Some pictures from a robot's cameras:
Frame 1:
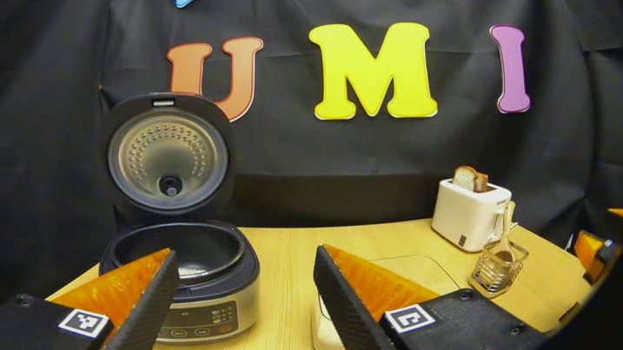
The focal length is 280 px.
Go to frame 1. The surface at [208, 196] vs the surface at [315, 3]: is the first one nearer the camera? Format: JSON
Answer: {"value": true}
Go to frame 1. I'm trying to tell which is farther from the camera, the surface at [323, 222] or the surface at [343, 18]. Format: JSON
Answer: {"value": "surface at [323, 222]"}
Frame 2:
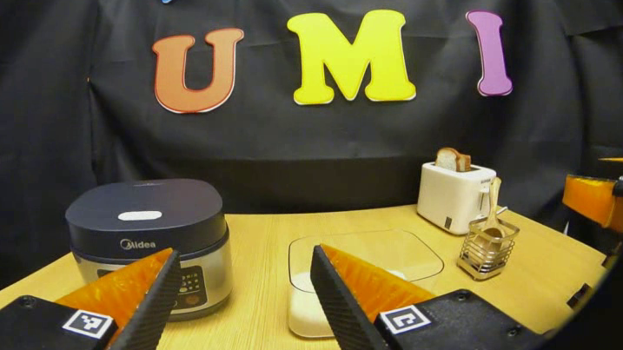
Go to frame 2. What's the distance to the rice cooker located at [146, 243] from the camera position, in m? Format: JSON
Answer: {"value_m": 0.219}
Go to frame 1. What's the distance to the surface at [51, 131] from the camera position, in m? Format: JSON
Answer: {"value_m": 0.547}
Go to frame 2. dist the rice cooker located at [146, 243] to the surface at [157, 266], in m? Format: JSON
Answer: {"value_m": 0.127}
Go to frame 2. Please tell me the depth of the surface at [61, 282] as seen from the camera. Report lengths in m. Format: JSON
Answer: {"value_m": 0.279}
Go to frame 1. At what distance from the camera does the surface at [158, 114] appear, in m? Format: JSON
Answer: {"value_m": 0.323}
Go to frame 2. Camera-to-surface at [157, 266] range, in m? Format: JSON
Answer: {"value_m": 0.118}
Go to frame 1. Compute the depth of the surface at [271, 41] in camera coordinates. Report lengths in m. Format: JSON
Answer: {"value_m": 0.674}
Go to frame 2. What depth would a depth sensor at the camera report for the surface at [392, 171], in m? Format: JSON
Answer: {"value_m": 0.720}
